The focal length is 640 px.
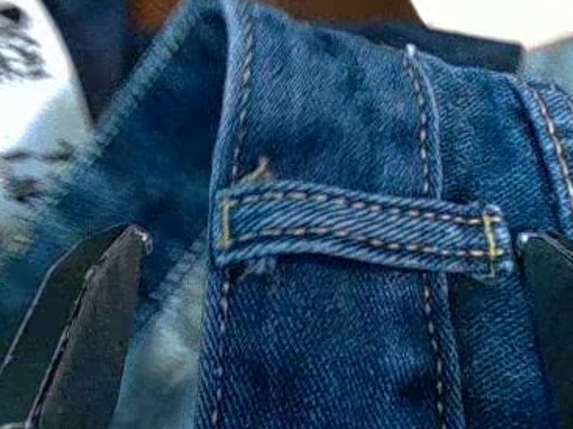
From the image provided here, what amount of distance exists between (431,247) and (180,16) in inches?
2.65

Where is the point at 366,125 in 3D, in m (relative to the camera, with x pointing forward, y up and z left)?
(0.118, 0.017, -0.015)

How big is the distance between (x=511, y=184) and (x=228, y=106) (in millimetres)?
55

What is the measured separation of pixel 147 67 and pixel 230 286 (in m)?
0.054

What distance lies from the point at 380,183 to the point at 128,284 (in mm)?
48

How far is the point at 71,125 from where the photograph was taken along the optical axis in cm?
15.8

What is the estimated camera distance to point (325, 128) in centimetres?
11.5

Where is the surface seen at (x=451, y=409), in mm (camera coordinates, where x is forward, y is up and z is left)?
(102, -31, -26)

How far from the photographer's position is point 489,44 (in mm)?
251

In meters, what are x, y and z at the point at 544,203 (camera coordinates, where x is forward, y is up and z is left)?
(0.116, 0.002, -0.047)

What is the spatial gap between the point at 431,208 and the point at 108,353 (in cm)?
6.1

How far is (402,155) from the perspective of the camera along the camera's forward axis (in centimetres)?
11.9

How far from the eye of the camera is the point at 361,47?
12.6 centimetres

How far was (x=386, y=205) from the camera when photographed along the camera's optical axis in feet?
0.377

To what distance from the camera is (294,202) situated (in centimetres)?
11.0

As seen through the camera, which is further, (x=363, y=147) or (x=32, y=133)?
(x=32, y=133)

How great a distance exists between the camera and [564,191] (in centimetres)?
11.5

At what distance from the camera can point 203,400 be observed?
0.096 metres

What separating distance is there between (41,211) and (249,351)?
0.065m

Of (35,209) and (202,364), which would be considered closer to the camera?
(202,364)

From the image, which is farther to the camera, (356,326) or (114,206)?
(114,206)
